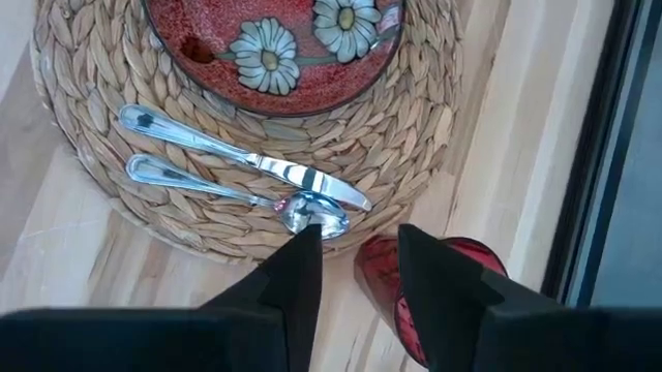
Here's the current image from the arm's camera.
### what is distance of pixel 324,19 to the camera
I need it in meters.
Approx. 0.287 meters.

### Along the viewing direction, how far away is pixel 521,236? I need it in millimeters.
Approx. 362 millimeters.

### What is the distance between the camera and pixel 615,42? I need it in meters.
Approx. 0.385 meters.

